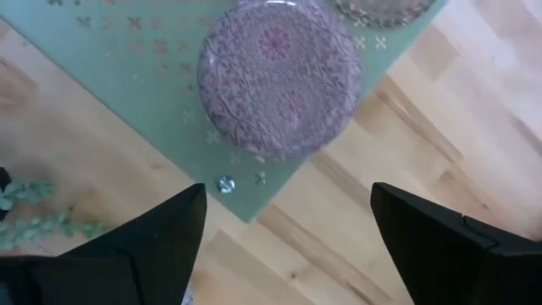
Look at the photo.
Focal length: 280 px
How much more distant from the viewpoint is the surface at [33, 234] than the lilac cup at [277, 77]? About 131 millimeters further away.
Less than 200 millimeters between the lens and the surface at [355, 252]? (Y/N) N
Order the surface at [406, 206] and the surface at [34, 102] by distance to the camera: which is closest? The surface at [406, 206] is nearer the lens.
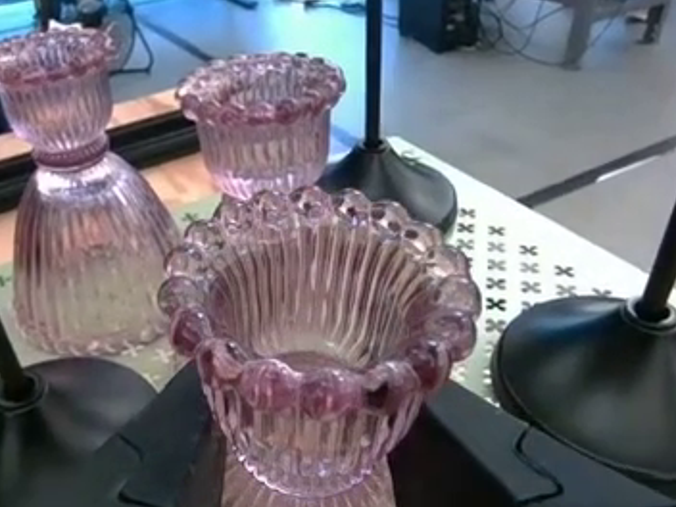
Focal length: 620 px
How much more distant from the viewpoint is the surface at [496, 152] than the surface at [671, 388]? About 2283 millimeters further away.
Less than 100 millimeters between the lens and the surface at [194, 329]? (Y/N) Y
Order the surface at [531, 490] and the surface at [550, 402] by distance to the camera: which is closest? The surface at [531, 490] is nearer the lens.
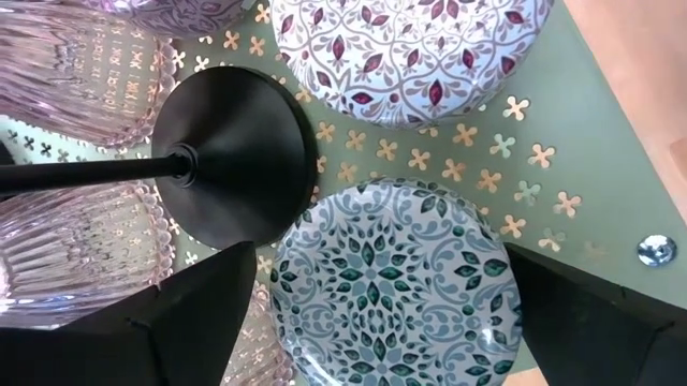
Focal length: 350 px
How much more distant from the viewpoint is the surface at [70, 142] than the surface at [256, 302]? About 23 millimeters further away.
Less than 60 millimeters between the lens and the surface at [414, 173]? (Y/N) N
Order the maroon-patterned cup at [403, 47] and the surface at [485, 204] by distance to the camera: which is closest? The maroon-patterned cup at [403, 47] is nearer the lens.
